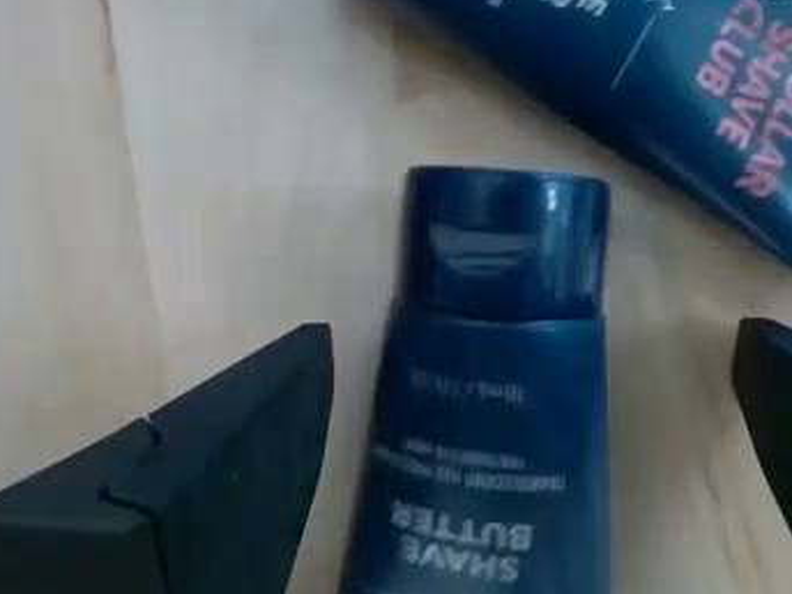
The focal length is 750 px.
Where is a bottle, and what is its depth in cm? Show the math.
Position in the image: (480, 539)
Edge pixels: (376, 400), (604, 400)
Size in pixels = 604 − 376 = 228 px
True size ≈ 2.9 cm
Depth = focal length × true size ÷ size in pixels = 750 × 2.9 ÷ 228 = 9.5 cm
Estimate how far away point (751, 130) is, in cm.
9.8
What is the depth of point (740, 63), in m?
0.10
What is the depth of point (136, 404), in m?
0.12
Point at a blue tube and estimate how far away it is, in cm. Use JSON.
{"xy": [756, 77], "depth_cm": 9.8}
